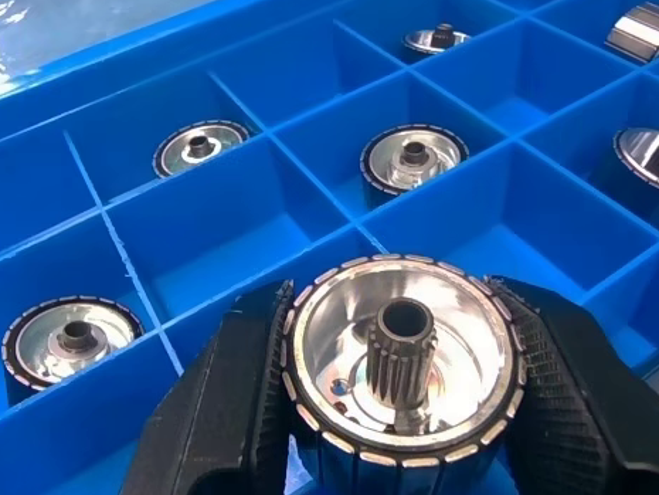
### Looking from the camera, how much further away is the spot at [54, 107] than the spot at [189, 455]?
4.5 inches

### Looking from the camera, how much further away is the spot at [559, 213] than the spot at [571, 492]?
3.8 inches

### Looking from the camera, how much further away is the spot at [54, 421] than the metal roller at [397, 382]?
2.2 inches

### Estimate the distance from the camera to the spot at [557, 265].
6.8 inches

### Compute the depth of the spot at [172, 209] in camera coordinates.
6.7 inches

